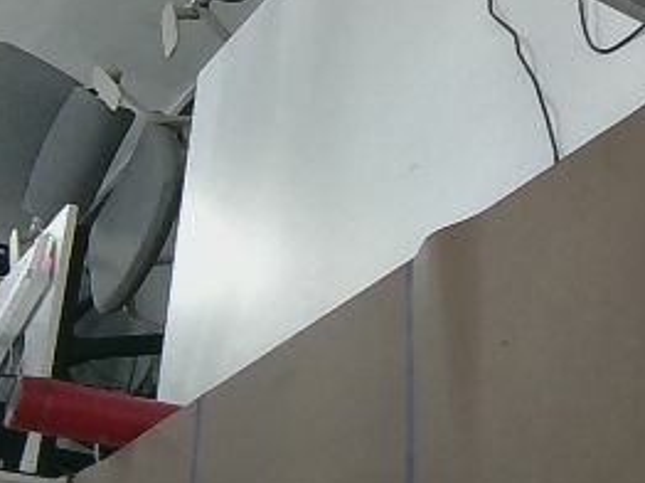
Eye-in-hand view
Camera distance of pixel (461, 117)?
Looks like 1138 mm.
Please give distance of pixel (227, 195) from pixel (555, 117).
Close to 738 mm.
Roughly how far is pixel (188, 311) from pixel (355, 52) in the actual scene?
My estimate is 474 mm.
